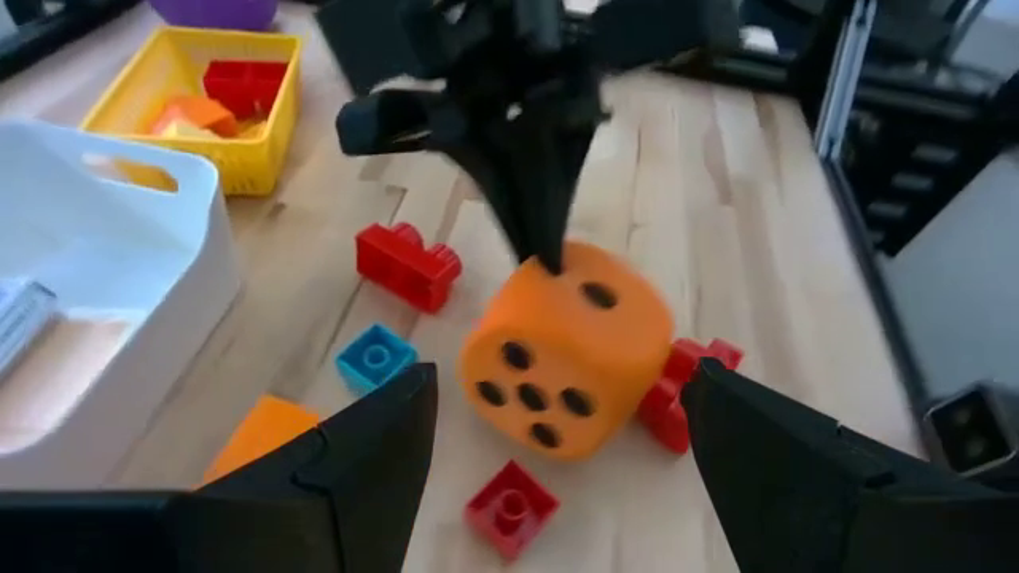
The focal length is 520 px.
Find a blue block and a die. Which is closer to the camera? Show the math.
Blue block: pixel (376, 355), depth ~ 28.5 cm
Die: pixel (564, 355), depth ~ 21.5 cm
Depths: 21.5 < 28.5
Closer: die
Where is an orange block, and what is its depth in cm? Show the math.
Location: (199, 110)
Edges: (162, 113), (235, 117)
Size in the image = sqrt((235 - 162)**2 + (117 - 113)**2) = 73 px
Actual size ~ 5.2 cm
Distance = focal length * actual size / size in the image = 520 * 5.2 / 73 = 37.0 cm
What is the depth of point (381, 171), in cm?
41.4
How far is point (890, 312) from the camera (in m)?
0.38
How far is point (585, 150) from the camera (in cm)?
23.8
